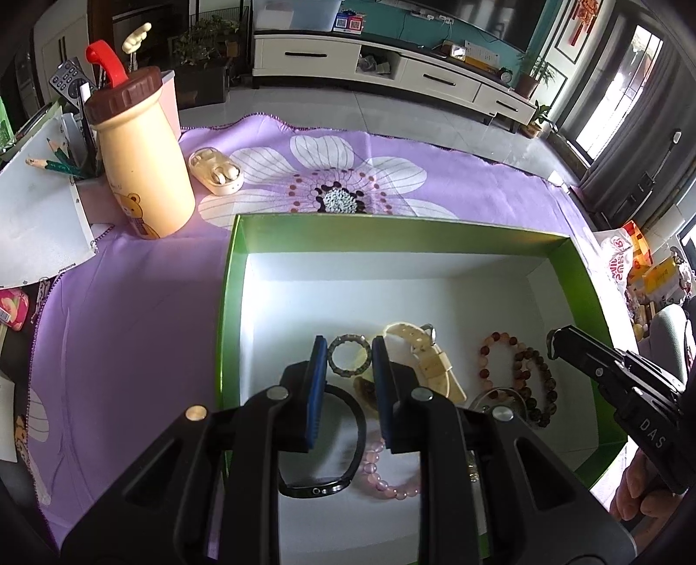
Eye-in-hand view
> Depth comparison between the purple flowered cloth at pixel [131, 312] and the surface at [295, 209]: which is farther?
surface at [295, 209]
> What's the depth of the small white earbud case at pixel [216, 170] in this frame? I need it in centimeters. Number only.
22.1
> Along the viewing direction, how far away is the surface at [416, 90]? I need it in centimeters. Number only.
135.5
> How far away does the cream bottle at pixel [143, 169] sit from the point where this was shot? I need it in centimeters. Number only.
13.9
> How far from the camera would you say the green box at pixel [230, 278] is? I need it in centimeters. Number only.
11.5
> how far away is the surface at [453, 94] from the camera in this shot
I need it in centimeters. Number only.
137.4
> How far into the scene is the surface at [494, 357], counting from the camera? I need it in centimeters. Number only.
18.9
